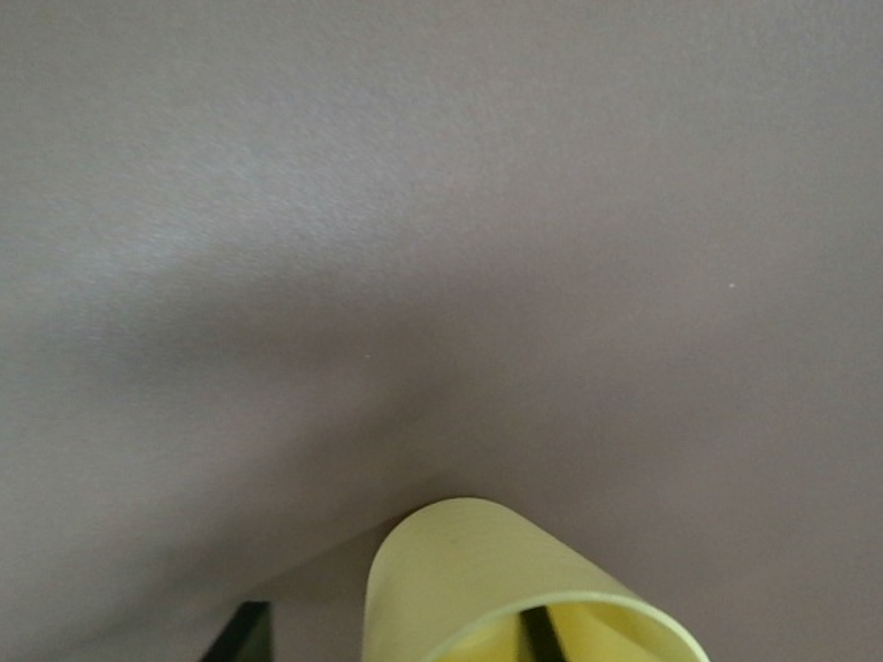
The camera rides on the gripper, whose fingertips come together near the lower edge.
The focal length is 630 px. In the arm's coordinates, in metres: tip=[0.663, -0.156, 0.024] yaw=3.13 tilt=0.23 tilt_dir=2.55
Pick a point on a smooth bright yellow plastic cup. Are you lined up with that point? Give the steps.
Smooth bright yellow plastic cup: at (470, 622)
Spot straight below the gripper: (383, 579)
Error right in the picture ≈ 0.009 m
Error up in the picture ≈ 0.028 m (measured in the arm's xy plane; from this camera angle, the point appears below the landing spot)
Picture right, in the arm's axes = (cos(yaw), sin(yaw)) = (cos(3.13), sin(3.13)) = (-1.000, 0.012)
Picture up, in the arm's axes = (-sin(yaw), cos(yaw)) = (-0.012, -1.000)
Move = error right * picture right + error up * picture up = 0.009 * (-1.000, 0.012) + 0.028 * (-0.012, -1.000) = (-0.009, -0.028) m
Goal = tip + move = (0.663, -0.156) + (-0.009, -0.028) = (0.654, -0.184) m
Distance to move = sqrt((-0.009)^2 + (-0.028)^2) = 0.029 m
Lined up (within 0.02 m)? 0.029 >= 0.02, so no
